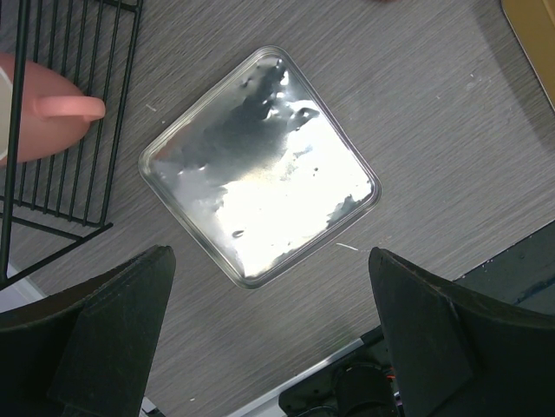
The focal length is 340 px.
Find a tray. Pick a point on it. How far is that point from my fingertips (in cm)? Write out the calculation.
Where the fingertips would meet: pixel (270, 252), depth ≈ 14.9 cm
Tray: pixel (257, 169), depth ≈ 34.2 cm
Ahead = object depth − fingertip depth = 34.2 − 14.9 = 19.3 cm
Right of the fingertips ≈ -1.8 cm
Down from the fingertips ≈ -5.9 cm
Distance = √(ahead² + right² + down²) = √(19.3² + (-1.8)² + (-5.9)²) = 20.3 cm
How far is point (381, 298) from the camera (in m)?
0.132
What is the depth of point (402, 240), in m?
0.355
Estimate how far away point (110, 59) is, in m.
0.316
